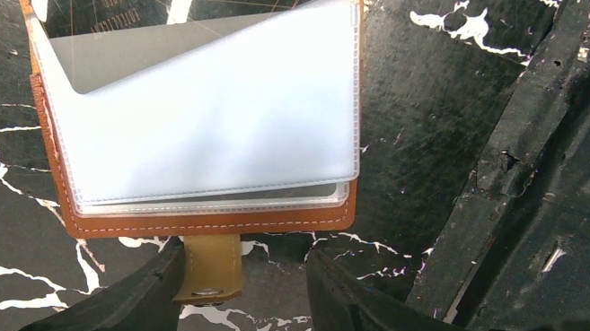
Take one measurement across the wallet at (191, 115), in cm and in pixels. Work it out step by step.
True size ≈ 10.1 cm
Edges: (39, 115), (358, 115)
Size in pixels = 358 − 39 = 319 px
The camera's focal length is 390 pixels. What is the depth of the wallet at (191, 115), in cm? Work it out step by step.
Distance from the camera = focal length × true size / size in pixels = 390 × 10.1 / 319 = 12.3 cm
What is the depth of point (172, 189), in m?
0.129
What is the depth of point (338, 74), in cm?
11.6
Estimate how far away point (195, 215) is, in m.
0.134
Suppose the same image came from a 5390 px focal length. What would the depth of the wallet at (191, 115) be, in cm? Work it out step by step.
Distance from the camera = focal length × true size / size in pixels = 5390 × 10.1 / 319 = 170.7 cm
